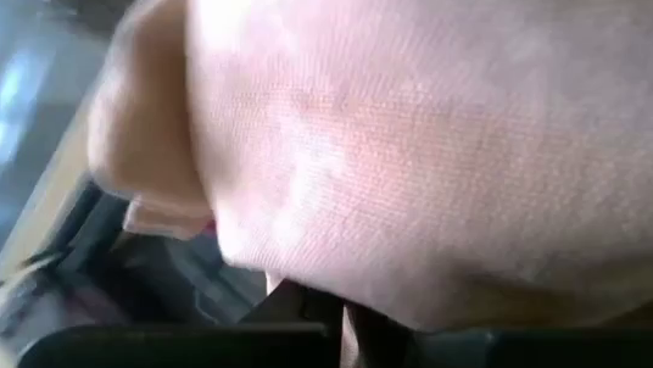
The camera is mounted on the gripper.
What's the depth to the spot at pixel x=160, y=195?
About 10.3 cm from the camera.
What's the depth to the spot at pixel x=431, y=38?
About 6.8 cm from the camera.
What's the depth to the spot at pixel x=277, y=34?
About 8.0 cm from the camera.
What's the depth to the spot at pixel x=396, y=335?
About 6.4 cm from the camera.
What's the depth to the spot at pixel x=388, y=120?
About 7.1 cm from the camera.
What's the depth to the spot at pixel x=425, y=143?
About 6.8 cm from the camera.
The spot at pixel x=498, y=227 is how far from the camera?
6.6 cm.
